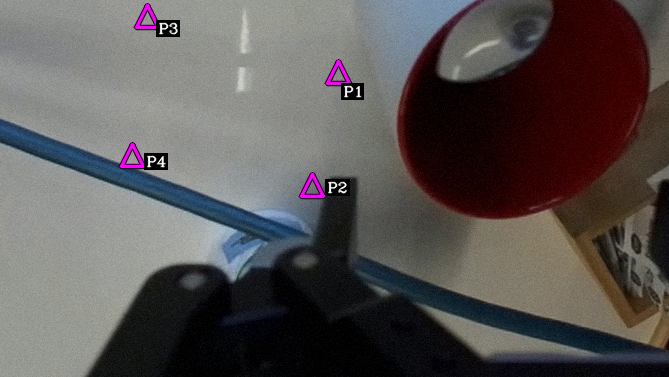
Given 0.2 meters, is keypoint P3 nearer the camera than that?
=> no
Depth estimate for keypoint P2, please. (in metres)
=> about 0.354 meters
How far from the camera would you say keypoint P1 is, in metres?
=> about 0.318 meters
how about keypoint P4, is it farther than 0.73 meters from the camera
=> no
